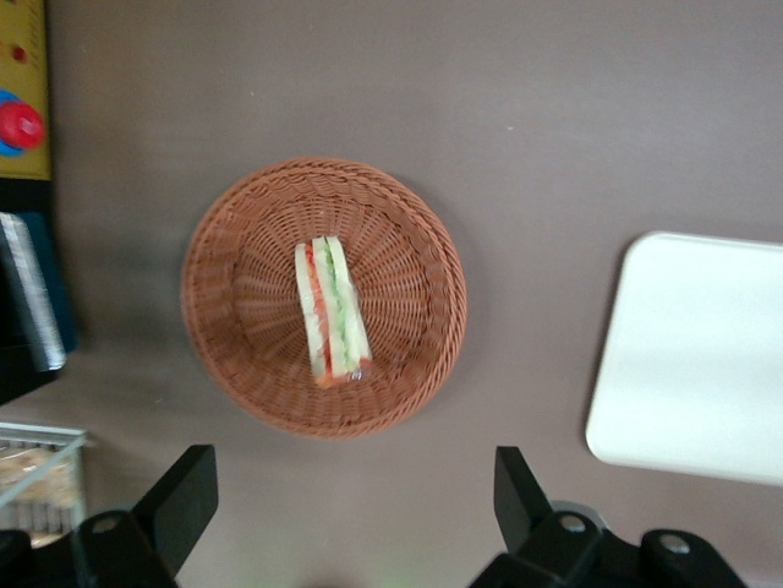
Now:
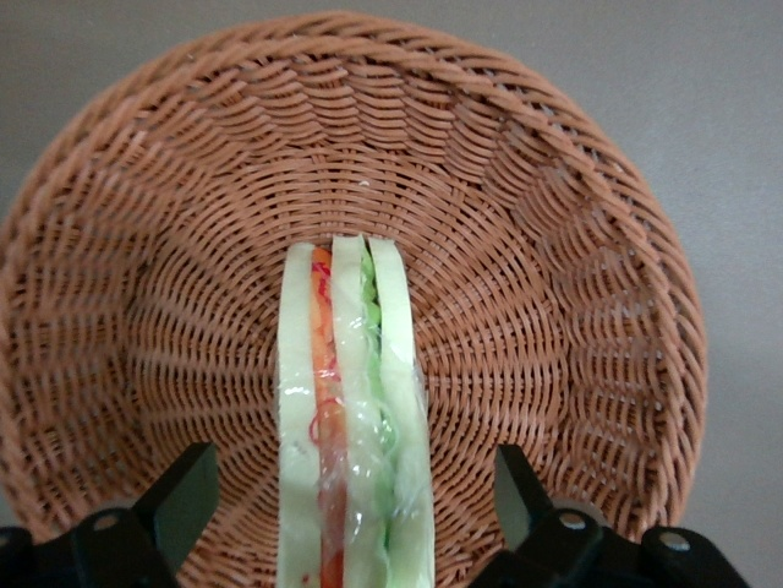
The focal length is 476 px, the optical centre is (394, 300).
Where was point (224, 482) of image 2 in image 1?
[287, 354]
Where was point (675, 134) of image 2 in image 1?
[453, 165]
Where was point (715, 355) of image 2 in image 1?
[492, 260]
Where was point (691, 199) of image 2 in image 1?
[466, 192]
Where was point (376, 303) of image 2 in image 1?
[332, 262]
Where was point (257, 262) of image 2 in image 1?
[283, 254]
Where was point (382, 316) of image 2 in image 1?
[334, 267]
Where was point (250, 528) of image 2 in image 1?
[303, 374]
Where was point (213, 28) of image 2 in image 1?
[245, 156]
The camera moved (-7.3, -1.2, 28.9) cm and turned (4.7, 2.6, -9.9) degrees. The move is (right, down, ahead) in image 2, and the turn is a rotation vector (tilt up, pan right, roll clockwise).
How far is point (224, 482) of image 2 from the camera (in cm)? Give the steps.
Same point in image 1: (287, 354)
Lens distortion: small
Without the rotation = (287, 354) rotated by (-4.7, -2.6, 9.9) degrees = (251, 373)
Disparity in y = 373 - 482 = -109 px
Pixels from centre = 373 - 300 = 73 px
Depth = (focal length * move down - pixels from centre * move ahead) / disparity = (476 * (-1.2) - 73 * 28.9) / (-109) = (-571.2 - 2109.7) / (-109) = -2680.9 / (-109) = 24.6 cm
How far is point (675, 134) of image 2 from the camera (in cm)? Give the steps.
Same point in image 1: (453, 165)
Lens distortion: small
Without the rotation = (453, 165) rotated by (-4.7, -2.6, 9.9) degrees = (449, 217)
Disparity in x = 449 - 675 = -226 px
Pixels from centre = 449 - 394 = 55 px
Depth = (focal length * move right - pixels from centre * move ahead) / disparity = (476 * (-7.3) - 55 * 28.9) / (-226) = (-3474.8 - 1589.5) / (-226) = -5064.3 / (-226) = 22.4 cm
